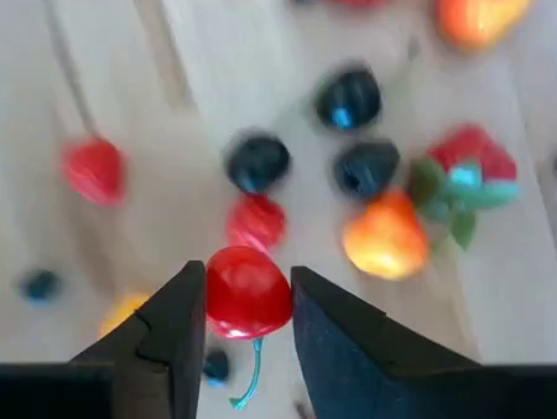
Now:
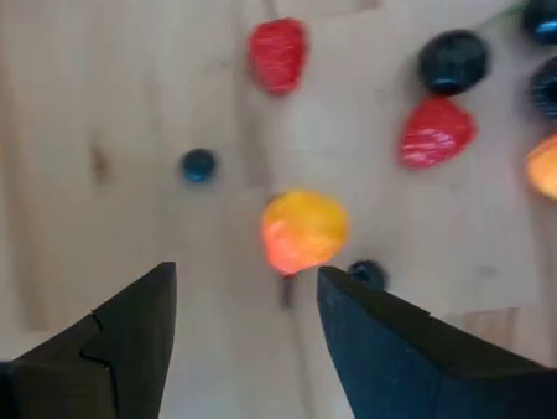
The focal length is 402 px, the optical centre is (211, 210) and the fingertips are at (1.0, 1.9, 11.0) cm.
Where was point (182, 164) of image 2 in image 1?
[26, 285]
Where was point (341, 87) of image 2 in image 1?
[167, 188]
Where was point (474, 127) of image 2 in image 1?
[285, 219]
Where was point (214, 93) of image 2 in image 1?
[47, 209]
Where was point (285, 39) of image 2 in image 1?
[94, 159]
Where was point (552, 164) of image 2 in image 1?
[359, 246]
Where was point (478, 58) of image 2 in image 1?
[274, 161]
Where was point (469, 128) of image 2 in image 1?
[280, 221]
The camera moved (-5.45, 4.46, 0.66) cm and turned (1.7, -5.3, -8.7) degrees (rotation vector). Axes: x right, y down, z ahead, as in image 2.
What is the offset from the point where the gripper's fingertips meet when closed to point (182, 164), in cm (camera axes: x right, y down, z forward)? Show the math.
Match in image 1: (26, 285)
Lens distortion: small
Corrected for the turn = (26, 285) rotated by (-1.7, 5.3, 8.7) degrees = (59, 269)
Disparity in x = 59 - 182 = -123 px
Pixels from centre = 59 - 211 = -152 px
Depth = (focal length * move right - pixels from centre * move ahead) / disparity = (402 * (-5.45) - (-152) * 0.66) / (-123) = (-2190.9 - (-100.32)) / (-123) = -2090.58 / (-123) = 17.0 cm
Right of the camera = (x - centre x) * depth / focal length = (182 - 211) * 17.0 / 402 = -1.2 cm
Down from the camera = (y - centre y) * depth / focal length = (164 - 210) * 17.0 / 402 = -1.9 cm
Offset = (right, down, depth) - fingertips = (-1.2, -1.9, 17.0) - (1.0, 1.9, 11.0) = (-2.2, -3.8, 6.0) cm
Between the fingers? no
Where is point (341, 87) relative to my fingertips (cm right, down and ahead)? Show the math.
Match in image 1: (167, 188)
Lens distortion: small
Corrected for the turn = (167, 188) rotated by (-1.7, 5.3, 8.7) degrees = (207, 196)
Disparity in x = 207 - 341 = -134 px
Pixels from centre = 207 - 211 = -4 px
Depth = (focal length * move right - pixels from centre * move ahead) / disparity = (402 * (-5.45) - (-4) * 0.66) / (-134) = (-2190.9 - (-2.64)) / (-134) = -2188.26 / (-134) = 16.3 cm
Right of the camera = (x - centre x) * depth / focal length = (341 - 211) * 16.3 / 402 = 5.3 cm
Down from the camera = (y - centre y) * depth / focal length = (87 - 210) * 16.3 / 402 = -5.0 cm
Offset = (right, down, depth) - fingertips = (5.3, -5.0, 16.3) - (1.0, 1.9, 11.0) = (4.3, -6.9, 5.3) cm
Between the fingers? no
